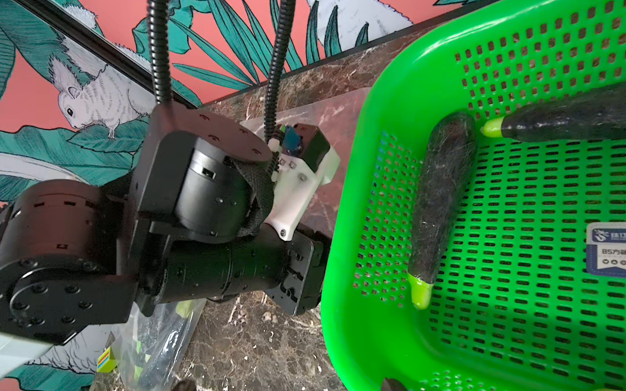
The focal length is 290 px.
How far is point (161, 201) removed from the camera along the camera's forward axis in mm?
142

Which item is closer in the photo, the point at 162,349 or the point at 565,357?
the point at 565,357

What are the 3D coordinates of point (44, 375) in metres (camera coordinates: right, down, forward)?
(-0.612, 0.380, 0.578)

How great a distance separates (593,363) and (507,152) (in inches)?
6.19

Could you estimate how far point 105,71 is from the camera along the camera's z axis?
68.0cm

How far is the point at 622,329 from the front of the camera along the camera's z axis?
7.88 inches

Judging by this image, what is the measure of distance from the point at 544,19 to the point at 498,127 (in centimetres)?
7.1

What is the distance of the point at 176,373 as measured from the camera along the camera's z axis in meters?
0.439

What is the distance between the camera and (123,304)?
14.7cm

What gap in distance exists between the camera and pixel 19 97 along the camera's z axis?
56.1 cm

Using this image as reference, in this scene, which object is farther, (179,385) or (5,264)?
(5,264)

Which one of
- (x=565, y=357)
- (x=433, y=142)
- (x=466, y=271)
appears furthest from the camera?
(x=433, y=142)

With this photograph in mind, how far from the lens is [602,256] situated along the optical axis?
21.7cm

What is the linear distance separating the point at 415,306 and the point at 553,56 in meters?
0.201

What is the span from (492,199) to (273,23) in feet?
1.355

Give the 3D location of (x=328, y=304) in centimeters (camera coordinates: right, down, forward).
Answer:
(1.1, 7.6, 21.4)

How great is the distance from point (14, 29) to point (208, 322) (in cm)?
66.9

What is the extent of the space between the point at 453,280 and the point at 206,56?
598 mm

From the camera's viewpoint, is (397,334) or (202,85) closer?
(397,334)

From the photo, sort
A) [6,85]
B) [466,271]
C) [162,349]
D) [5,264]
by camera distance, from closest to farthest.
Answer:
[5,264]
[466,271]
[162,349]
[6,85]

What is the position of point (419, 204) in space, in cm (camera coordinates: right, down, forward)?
(9.3, 0.9, 27.3)

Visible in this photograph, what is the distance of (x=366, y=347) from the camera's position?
20.6 centimetres

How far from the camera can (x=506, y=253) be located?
251mm
